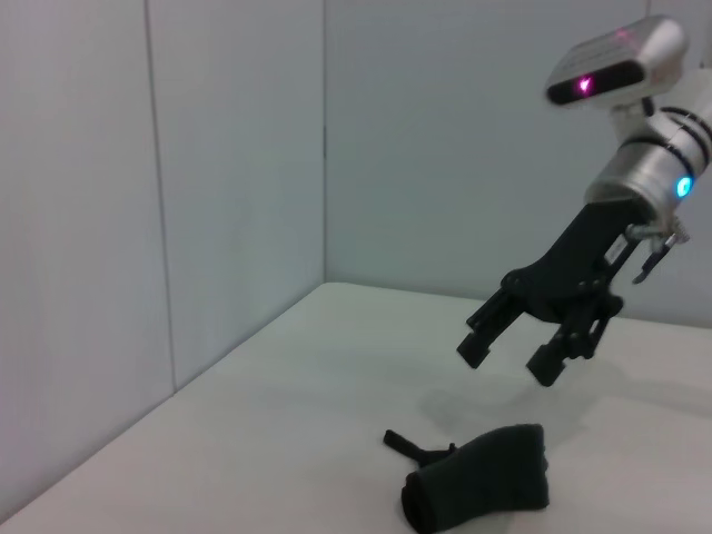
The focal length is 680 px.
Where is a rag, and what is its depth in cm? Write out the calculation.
Position in the image: (481, 490)
Edge pixels: (405, 482), (545, 475)
Span in pixels = sqrt((545 - 405)^2 + (482 - 475)^2) = 140 px
Real span ≈ 10.6 cm
Distance from the camera = focal length * real span / span in pixels = 680 * 10.6 / 140 = 51.5 cm
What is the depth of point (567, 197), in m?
0.872
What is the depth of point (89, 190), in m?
0.518
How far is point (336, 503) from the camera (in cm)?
50.7
